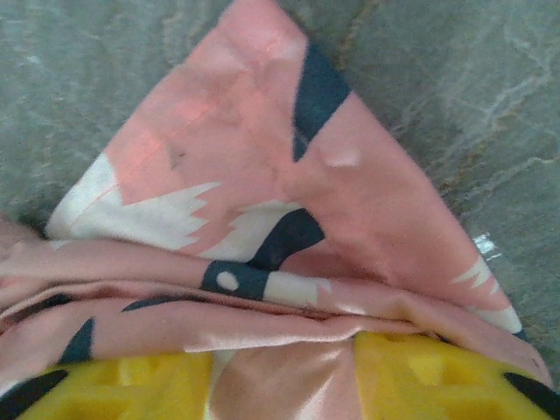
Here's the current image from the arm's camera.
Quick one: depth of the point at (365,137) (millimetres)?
67 mm
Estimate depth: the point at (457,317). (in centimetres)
7.4 cm
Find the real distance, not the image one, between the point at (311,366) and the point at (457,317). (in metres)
0.037 m
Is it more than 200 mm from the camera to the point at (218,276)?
Nope
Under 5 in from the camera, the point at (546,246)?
Yep
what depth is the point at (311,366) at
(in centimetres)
8.7 cm
